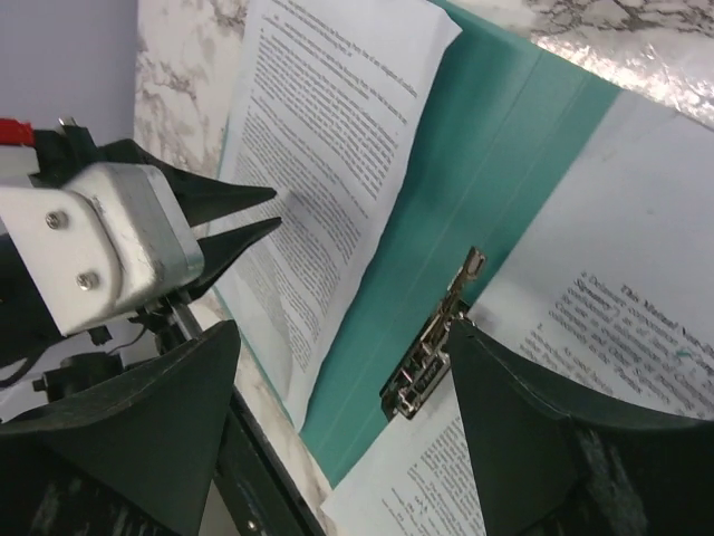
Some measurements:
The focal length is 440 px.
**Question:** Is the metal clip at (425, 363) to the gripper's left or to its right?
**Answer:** Right, that's it.

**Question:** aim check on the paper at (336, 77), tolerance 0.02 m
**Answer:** yes

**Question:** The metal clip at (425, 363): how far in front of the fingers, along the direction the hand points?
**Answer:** Something like 2.3 cm.

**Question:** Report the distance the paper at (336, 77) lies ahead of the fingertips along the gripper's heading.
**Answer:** Still 17.0 cm.

